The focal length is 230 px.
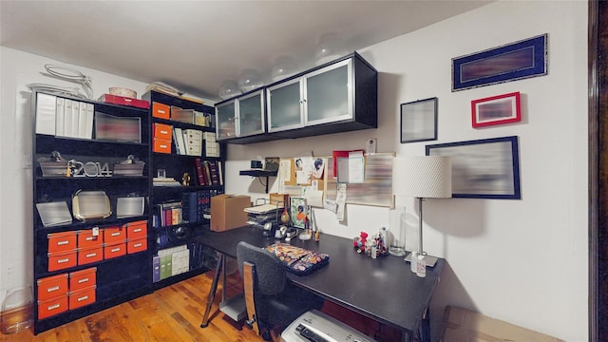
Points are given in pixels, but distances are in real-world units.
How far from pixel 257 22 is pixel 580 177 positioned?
209 centimetres

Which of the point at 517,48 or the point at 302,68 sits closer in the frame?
the point at 517,48

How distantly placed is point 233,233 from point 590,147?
213cm

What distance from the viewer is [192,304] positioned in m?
2.15

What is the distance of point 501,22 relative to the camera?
1.36 metres

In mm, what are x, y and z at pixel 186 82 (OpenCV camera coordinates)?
(-1354, -1025, 2605)

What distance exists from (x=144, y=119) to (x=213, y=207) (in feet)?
3.91

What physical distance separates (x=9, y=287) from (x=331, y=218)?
281 centimetres

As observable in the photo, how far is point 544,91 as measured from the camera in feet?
4.09

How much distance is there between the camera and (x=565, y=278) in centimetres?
119

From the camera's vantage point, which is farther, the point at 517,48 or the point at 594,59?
the point at 517,48

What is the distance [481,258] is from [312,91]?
1.62m

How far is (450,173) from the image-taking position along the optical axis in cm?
128

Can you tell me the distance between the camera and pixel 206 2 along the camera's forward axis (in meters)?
1.40

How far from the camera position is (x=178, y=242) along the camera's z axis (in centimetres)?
264

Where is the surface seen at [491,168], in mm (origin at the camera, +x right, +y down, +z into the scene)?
(1144, -14, 1377)

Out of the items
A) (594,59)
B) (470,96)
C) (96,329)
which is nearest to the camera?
(594,59)

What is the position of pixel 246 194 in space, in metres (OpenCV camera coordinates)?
(-0.73, 0.29, 2.86)

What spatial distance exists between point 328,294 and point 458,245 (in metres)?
0.98

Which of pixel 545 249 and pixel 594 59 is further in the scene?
pixel 545 249

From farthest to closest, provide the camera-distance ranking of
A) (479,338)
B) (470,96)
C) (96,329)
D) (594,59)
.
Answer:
(96,329) → (470,96) → (479,338) → (594,59)

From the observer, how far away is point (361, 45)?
1.85 meters

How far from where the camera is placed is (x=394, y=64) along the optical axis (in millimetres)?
1738
